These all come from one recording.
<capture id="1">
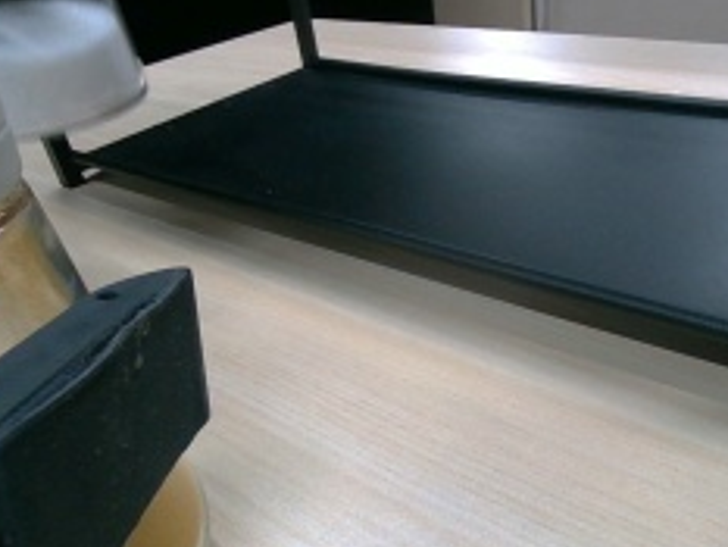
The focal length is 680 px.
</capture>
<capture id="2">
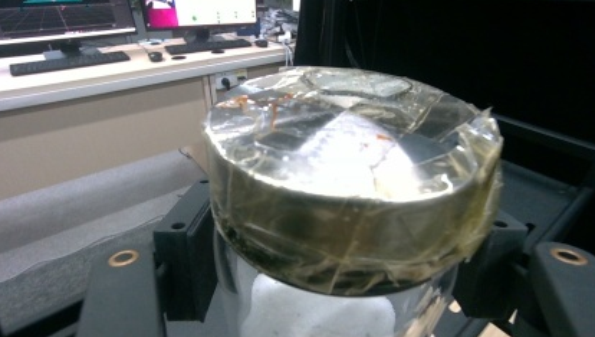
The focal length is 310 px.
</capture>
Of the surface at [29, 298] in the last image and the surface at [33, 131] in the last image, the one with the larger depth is the surface at [29, 298] in the last image.
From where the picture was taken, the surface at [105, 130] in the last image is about 125.3 cm away.
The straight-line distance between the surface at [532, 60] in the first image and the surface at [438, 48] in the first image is 10.2 cm.
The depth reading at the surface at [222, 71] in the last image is 158.5 cm.
